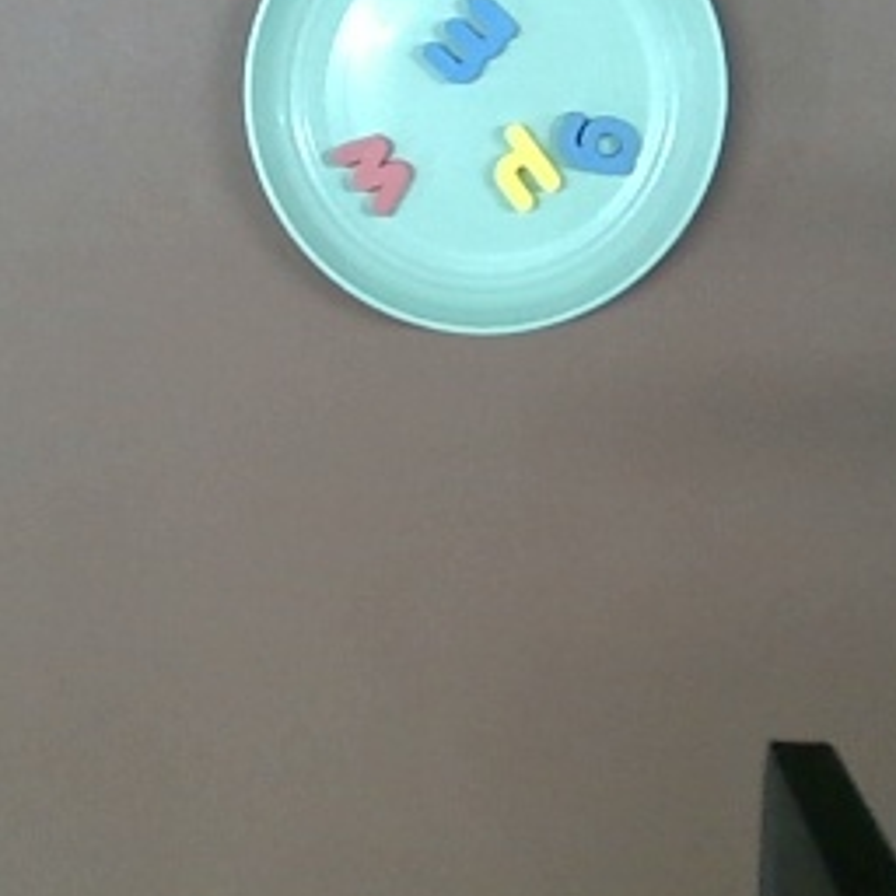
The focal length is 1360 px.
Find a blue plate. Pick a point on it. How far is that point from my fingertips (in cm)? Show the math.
Where the fingertips would meet: pixel (366, 808), depth ≈ 16.4 cm
Blue plate: pixel (484, 54), depth ≈ 57.4 cm
Forward = object depth − fingertip depth = 57.4 − 16.4 = 41.0 cm
Right of the fingertips ≈ 2.4 cm
Down from the fingertips ≈ -16.4 cm
Straight-line distance = √(forward² + right² + down²) = √(41.0² + 2.4² + (-16.4)²) = 44.2 cm
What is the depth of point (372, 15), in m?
0.576
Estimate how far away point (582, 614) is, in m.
0.627
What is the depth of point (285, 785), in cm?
64.4
